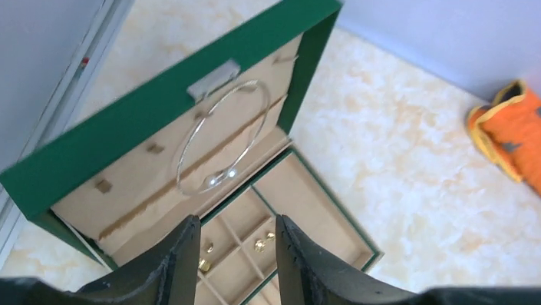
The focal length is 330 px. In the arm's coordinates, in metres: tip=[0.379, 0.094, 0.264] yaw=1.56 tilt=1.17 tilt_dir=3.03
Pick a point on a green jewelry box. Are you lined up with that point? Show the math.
Green jewelry box: pixel (159, 102)
Going straight down, the gripper lands at: (185, 257)
Error right in the picture ≈ -0.038 m
Error up in the picture ≈ 0.066 m
Picture right, in the arm's axes = (cos(yaw), sin(yaw)) = (cos(1.56), sin(1.56)) = (0.011, 1.000)
Picture up, in the arm's axes = (-sin(yaw), cos(yaw)) = (-1.000, 0.011)
Move = error right × picture right + error up × picture up = -0.038 × (0.011, 1.000) + 0.066 × (-1.000, 0.011) = (-0.066, -0.037) m
Goal = tip + move = (0.379, 0.094) + (-0.066, -0.037) = (0.313, 0.057) m
Distance to move = √((-0.066)² + (-0.037)²) = 0.076 m
Lined up (within 0.02 m)? 0.076 ≥ 0.02, so no
